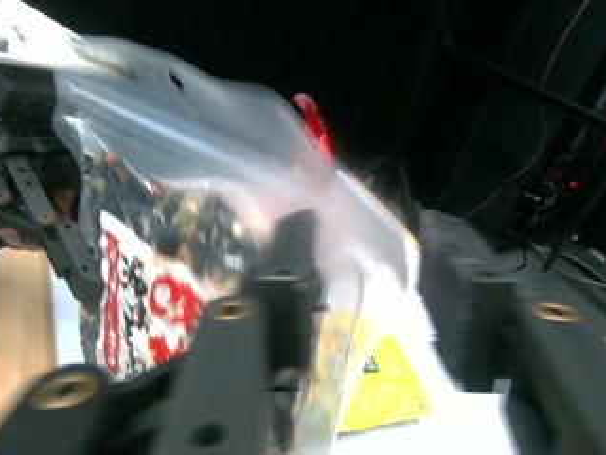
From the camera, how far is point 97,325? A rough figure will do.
21 centimeters
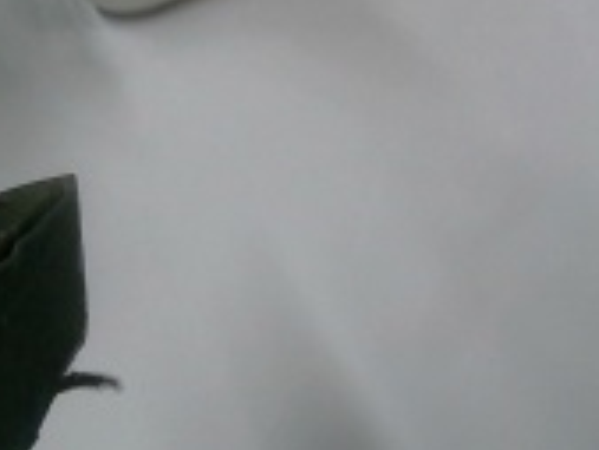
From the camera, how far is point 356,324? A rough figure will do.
19 centimeters
